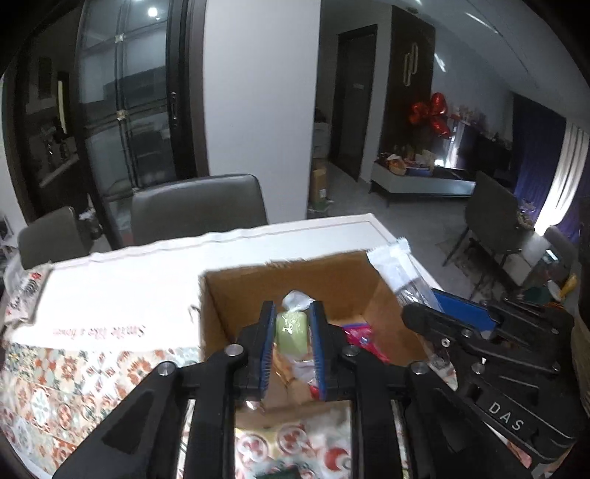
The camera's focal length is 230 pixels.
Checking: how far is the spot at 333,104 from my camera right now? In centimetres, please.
The camera is 277.7 centimetres from the spot at 333,104.
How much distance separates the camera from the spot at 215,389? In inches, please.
The camera is 2.5 inches from the spot at 215,389.
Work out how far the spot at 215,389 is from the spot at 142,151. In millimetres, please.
About 1417 millimetres, straight-line.
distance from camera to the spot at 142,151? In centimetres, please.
Somewhere near 101.5 centimetres.
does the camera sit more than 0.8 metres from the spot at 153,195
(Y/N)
N.
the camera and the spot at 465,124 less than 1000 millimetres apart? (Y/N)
N.
